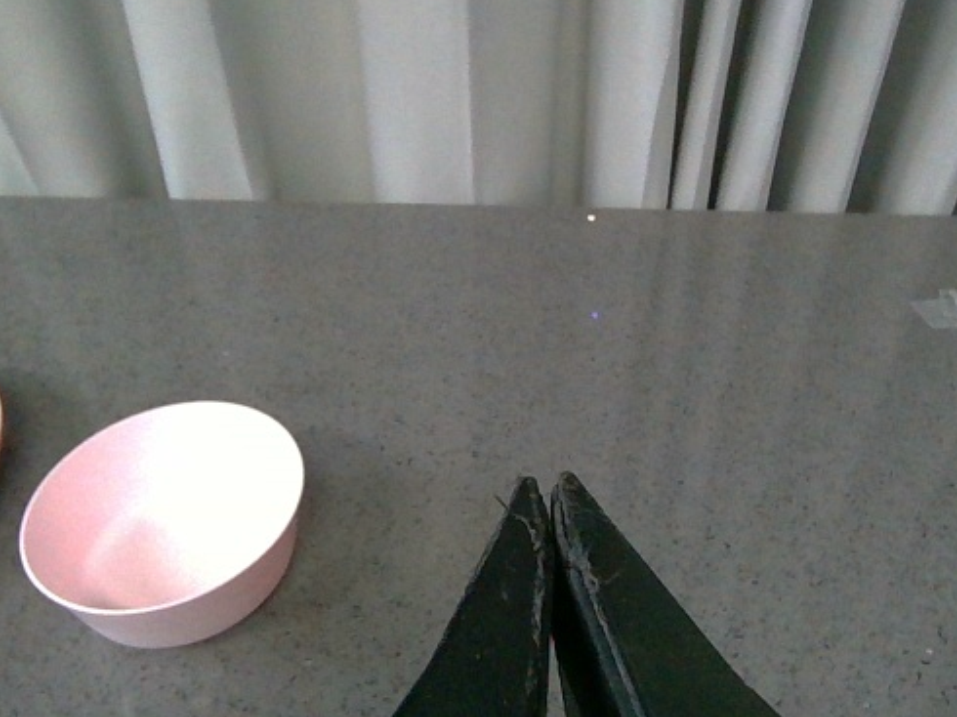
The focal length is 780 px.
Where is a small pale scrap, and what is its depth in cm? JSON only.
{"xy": [950, 307], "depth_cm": 53.6}
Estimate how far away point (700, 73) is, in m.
0.588
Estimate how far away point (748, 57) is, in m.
0.586
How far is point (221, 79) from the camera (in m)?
0.602
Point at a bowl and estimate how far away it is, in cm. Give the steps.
Position in the image: (161, 528)
Opposite edges: (93, 628), (247, 407)
Span in pixels = √((247 − 93)² + (628 − 407)²) = 269 px
True span ≈ 11.6 cm
Distance from the camera = focal length × true span / span in pixels = 780 × 11.6 / 269 = 33.6 cm
